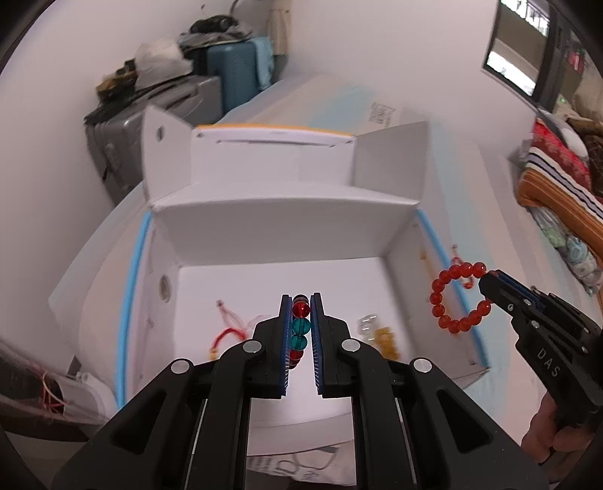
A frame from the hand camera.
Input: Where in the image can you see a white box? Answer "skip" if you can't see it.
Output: (400, 241)
